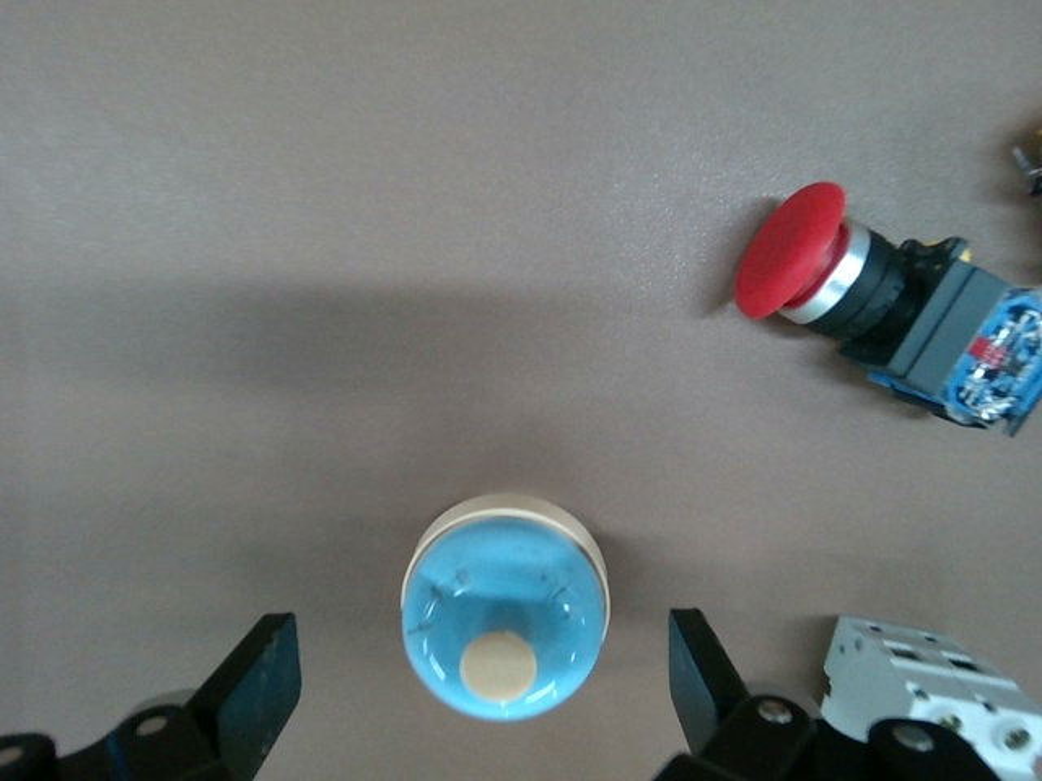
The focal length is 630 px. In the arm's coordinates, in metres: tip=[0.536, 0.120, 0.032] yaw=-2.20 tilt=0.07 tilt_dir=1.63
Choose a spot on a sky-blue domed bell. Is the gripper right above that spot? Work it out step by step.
Sky-blue domed bell: pixel (507, 627)
Going straight down, the gripper lands at: (483, 619)
Error right in the picture ≈ 0.006 m
Error up in the picture ≈ -0.002 m
Picture right, in the arm's axes = (cos(yaw), sin(yaw)) = (cos(-2.20), sin(-2.20)) = (-0.589, -0.808)
Picture up, in the arm's axes = (-sin(yaw), cos(yaw)) = (0.808, -0.589)
Move = error right × picture right + error up × picture up = 0.006 × (-0.589, -0.808) + (-0.002) × (0.808, -0.589) = (-0.005, -0.004) m
New position = tip + move = (0.536, 0.120) + (-0.005, -0.004) = (0.531, 0.116) m
Distance to move = √((-0.005)² + (-0.004)²) = 0.006 m
Lined up (within 0.02 m)? 0.006 < 0.02, so yes
